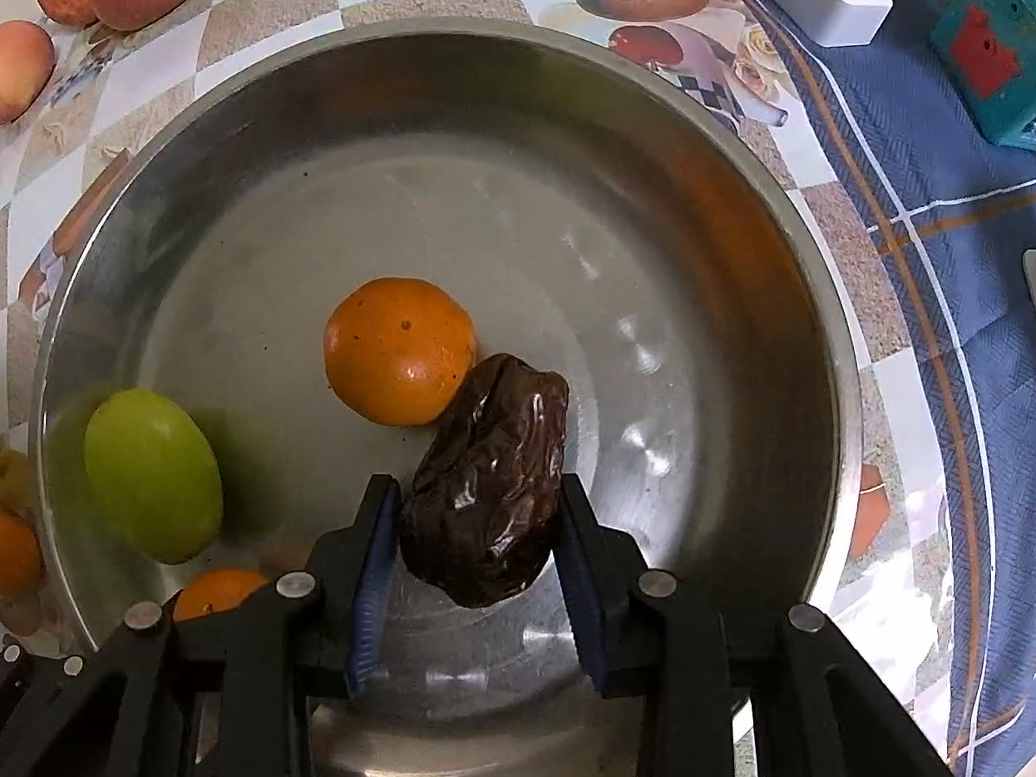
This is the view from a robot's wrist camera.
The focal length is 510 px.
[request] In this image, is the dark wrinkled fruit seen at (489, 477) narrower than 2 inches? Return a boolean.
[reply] True
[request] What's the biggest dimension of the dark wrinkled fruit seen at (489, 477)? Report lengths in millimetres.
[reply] 53 millimetres.
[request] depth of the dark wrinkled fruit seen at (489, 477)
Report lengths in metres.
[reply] 0.100 metres.
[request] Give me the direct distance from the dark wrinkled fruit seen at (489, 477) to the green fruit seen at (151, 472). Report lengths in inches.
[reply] 3.4 inches.
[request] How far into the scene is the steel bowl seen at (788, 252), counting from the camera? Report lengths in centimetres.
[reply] 10.2 centimetres.
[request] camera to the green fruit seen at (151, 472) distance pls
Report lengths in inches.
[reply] 4.3 inches.
